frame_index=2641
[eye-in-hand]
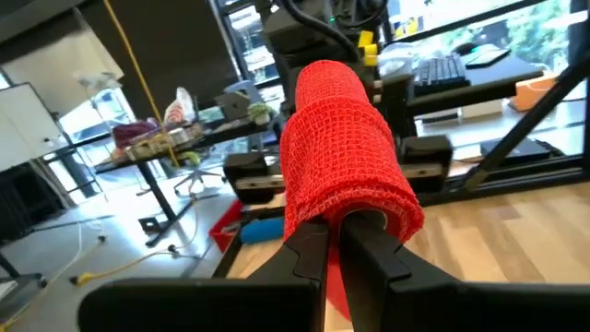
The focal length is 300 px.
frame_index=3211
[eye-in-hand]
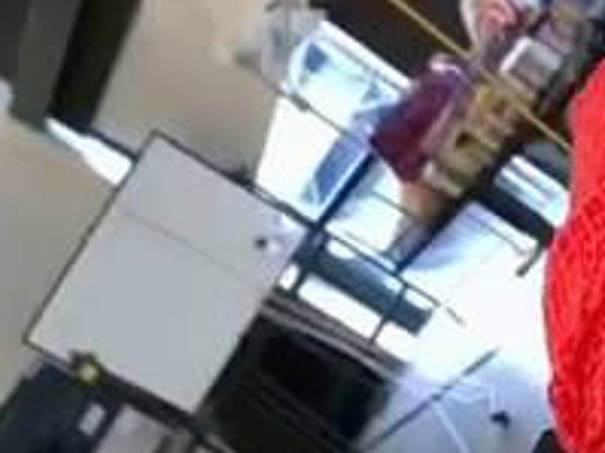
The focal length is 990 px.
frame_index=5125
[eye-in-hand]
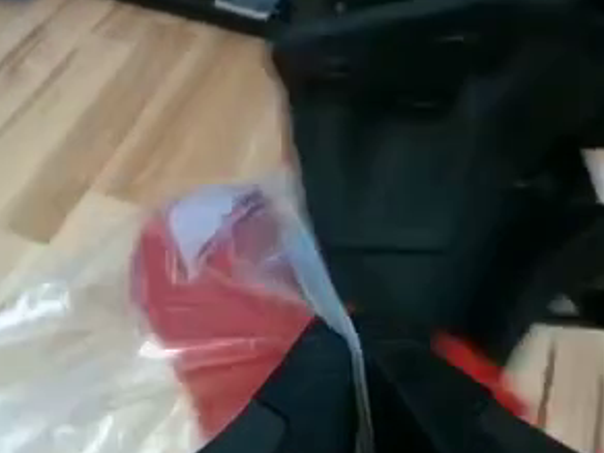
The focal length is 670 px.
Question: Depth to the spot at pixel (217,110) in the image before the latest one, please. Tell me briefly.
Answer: I'd say 4545 mm.

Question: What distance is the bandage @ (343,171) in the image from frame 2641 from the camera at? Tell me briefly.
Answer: Somewhere near 103 mm.

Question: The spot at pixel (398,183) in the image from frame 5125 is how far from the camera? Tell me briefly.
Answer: Somewhere near 143 mm.

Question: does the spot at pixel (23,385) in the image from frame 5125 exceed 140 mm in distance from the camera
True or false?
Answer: true

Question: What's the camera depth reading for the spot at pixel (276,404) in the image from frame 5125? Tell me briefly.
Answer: The camera is 72 mm from the spot at pixel (276,404) in the image from frame 5125.

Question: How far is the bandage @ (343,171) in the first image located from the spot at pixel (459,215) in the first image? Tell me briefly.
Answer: About 566 mm, straight-line.

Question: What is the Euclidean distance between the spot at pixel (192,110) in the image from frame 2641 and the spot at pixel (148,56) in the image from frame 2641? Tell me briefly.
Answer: My estimate is 742 mm.

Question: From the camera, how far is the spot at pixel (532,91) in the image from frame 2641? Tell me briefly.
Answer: Somewhere near 2350 mm.

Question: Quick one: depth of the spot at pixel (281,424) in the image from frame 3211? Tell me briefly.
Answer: 5111 mm from the camera.

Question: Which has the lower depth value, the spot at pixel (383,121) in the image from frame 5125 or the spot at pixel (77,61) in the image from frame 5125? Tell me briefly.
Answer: The spot at pixel (383,121) in the image from frame 5125 is nearer.

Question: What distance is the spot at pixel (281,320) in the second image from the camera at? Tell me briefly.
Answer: It's about 5006 mm away.

